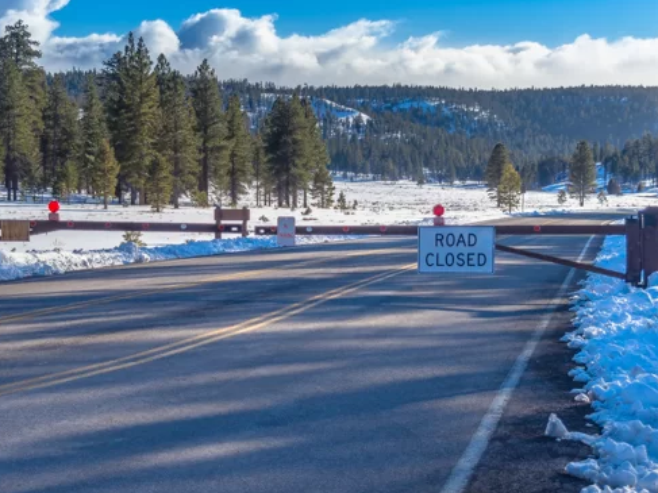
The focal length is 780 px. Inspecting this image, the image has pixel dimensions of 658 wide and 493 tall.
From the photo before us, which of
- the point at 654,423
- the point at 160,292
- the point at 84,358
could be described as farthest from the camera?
the point at 160,292

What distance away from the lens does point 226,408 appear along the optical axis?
6.61 metres

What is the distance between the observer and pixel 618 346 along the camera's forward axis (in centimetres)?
901

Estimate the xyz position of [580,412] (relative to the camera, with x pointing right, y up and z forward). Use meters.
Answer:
(2.13, -1.41, 6.73)

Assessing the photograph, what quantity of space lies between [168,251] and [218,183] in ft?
170

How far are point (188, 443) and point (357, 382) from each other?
2.38 metres

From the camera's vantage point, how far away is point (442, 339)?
9.95 metres

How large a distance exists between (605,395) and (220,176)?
67055 millimetres

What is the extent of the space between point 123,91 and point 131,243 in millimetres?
37861

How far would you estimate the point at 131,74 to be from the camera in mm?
55811

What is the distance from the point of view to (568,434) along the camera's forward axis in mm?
6040

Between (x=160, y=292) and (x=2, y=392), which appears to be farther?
(x=160, y=292)

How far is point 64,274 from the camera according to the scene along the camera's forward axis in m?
16.8

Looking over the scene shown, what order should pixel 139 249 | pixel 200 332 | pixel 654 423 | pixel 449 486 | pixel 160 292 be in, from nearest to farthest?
pixel 449 486 < pixel 654 423 < pixel 200 332 < pixel 160 292 < pixel 139 249

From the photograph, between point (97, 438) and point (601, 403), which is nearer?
point (97, 438)

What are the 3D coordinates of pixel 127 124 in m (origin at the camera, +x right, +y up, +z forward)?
(-14.84, 8.95, 56.98)

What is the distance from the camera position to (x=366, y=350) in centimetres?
916

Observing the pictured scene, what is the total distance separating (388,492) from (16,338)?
20.0 feet

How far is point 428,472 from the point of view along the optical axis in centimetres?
526

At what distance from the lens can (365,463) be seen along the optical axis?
17.6ft

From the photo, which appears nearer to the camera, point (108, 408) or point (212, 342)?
point (108, 408)

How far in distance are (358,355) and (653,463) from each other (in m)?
4.07

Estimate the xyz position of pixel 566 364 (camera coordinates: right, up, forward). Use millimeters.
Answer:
(2584, -1282, 8638)
